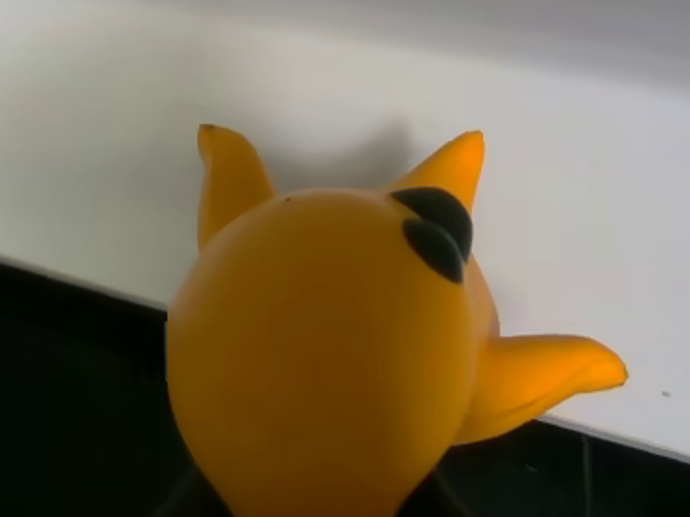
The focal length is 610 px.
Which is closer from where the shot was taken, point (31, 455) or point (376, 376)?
point (376, 376)

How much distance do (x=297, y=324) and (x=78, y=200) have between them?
201 millimetres

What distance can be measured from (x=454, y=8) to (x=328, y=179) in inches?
3.89

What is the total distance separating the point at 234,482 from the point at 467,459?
0.760ft

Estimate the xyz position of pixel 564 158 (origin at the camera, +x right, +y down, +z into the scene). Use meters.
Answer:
(0.081, -0.037, 0.237)

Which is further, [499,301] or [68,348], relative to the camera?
[68,348]

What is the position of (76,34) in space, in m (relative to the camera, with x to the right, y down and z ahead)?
(-0.128, -0.106, 0.273)

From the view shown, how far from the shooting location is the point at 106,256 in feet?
0.747

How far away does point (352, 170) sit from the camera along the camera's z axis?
0.783 feet

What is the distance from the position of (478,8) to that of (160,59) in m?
0.141

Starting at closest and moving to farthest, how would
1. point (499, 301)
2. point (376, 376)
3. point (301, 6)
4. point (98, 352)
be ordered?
point (376, 376) < point (499, 301) < point (301, 6) < point (98, 352)

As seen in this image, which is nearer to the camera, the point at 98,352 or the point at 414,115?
the point at 414,115

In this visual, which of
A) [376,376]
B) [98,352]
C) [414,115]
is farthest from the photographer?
[98,352]

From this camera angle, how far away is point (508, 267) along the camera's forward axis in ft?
0.726

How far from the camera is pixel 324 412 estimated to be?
6.7 cm

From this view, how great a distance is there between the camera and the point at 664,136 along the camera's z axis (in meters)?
0.239

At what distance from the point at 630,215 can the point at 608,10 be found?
95 millimetres

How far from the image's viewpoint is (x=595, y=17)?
261 millimetres

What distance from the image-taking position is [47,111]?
0.255 meters

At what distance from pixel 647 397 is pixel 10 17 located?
0.314m

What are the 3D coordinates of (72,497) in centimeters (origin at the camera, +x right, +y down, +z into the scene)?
(-13.0, 11.4, 27.9)

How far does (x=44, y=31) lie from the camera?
274 mm

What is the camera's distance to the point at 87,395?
0.298 metres
